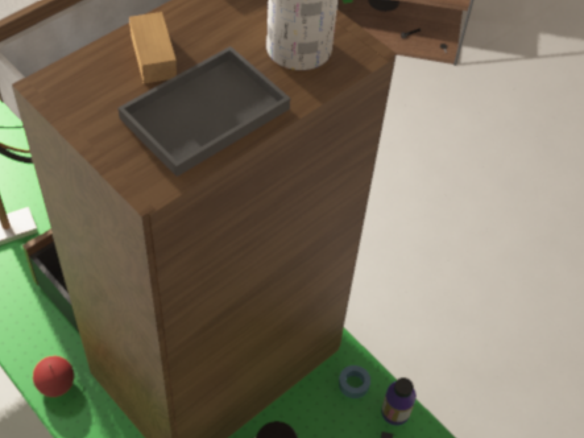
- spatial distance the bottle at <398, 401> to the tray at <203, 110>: 26.8 inches
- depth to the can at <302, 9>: 37.6 inches
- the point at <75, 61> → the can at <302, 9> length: 10.5 inches
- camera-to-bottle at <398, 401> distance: 57.4 inches
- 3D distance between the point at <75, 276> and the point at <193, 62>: 15.1 inches
